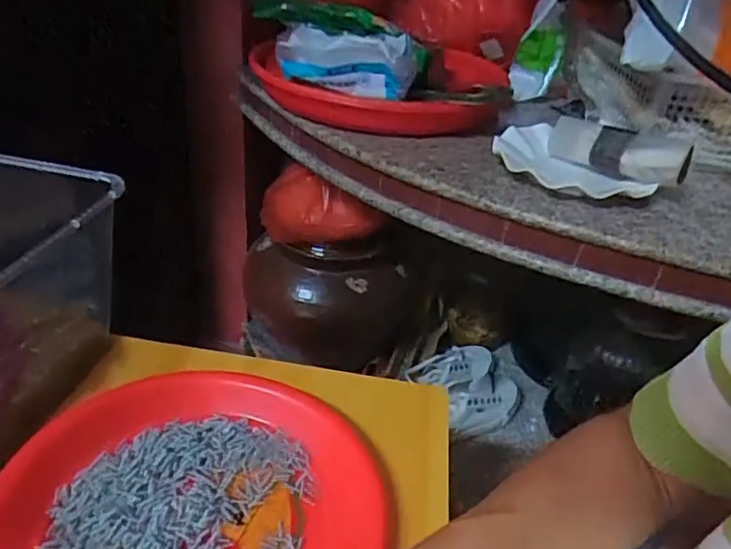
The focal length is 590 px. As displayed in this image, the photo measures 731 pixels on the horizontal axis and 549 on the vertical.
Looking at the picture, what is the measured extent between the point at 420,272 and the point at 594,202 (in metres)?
0.44

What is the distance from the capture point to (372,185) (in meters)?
0.68

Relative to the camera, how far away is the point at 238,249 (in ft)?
3.75

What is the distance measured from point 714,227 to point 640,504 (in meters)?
0.38

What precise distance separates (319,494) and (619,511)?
18.3 centimetres

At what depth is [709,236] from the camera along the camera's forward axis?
1.914 ft

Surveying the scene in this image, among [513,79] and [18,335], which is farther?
[513,79]

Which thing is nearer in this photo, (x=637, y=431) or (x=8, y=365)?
(x=637, y=431)

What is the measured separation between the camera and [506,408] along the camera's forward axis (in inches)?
40.72

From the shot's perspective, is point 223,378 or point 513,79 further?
point 513,79

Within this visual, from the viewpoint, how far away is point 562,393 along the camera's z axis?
1014 millimetres

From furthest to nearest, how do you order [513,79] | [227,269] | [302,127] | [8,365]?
[227,269]
[513,79]
[302,127]
[8,365]

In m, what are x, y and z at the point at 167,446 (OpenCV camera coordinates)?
(-0.137, 0.118, 0.405)

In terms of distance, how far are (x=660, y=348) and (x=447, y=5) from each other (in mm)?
574

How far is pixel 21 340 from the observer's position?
44.3 cm

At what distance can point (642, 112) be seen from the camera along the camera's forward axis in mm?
687

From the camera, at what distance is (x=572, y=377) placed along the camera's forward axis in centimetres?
98.2

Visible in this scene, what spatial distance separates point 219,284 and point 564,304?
684mm

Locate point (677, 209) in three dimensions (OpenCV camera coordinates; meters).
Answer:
(0.332, -0.069, 0.627)

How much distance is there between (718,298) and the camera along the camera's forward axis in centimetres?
55.4

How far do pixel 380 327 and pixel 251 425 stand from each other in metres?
0.69

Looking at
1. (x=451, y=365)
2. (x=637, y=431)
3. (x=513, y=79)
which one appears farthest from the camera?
(x=451, y=365)

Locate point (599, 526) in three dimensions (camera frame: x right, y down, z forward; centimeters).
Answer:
(12.3, 13.2, 31.0)
